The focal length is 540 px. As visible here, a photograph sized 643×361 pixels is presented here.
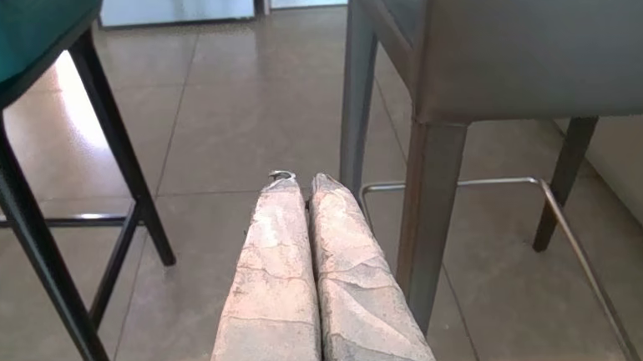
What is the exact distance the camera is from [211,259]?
1091 mm

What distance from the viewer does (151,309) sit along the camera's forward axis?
38.45 inches

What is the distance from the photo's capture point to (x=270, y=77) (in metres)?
1.785

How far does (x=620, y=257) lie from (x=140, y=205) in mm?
913

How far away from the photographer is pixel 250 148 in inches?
56.39

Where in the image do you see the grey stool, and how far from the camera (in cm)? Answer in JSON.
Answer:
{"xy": [597, 16], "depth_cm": 42.2}

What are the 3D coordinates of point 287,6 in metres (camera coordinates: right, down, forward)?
(-0.143, -0.705, 2.272)

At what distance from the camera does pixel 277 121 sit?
1555 millimetres

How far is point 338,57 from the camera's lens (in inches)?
74.89

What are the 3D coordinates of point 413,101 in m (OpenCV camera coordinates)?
(0.076, -0.065, 0.475)

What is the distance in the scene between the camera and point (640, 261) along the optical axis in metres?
1.099

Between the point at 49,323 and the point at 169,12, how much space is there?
1.492 meters

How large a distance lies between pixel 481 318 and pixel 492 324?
0.021m

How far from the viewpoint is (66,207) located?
122.8cm

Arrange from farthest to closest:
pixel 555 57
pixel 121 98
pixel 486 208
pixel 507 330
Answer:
pixel 121 98, pixel 486 208, pixel 507 330, pixel 555 57

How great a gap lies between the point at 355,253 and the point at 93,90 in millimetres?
777

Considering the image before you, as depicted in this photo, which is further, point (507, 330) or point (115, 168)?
point (115, 168)

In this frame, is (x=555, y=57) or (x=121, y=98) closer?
(x=555, y=57)
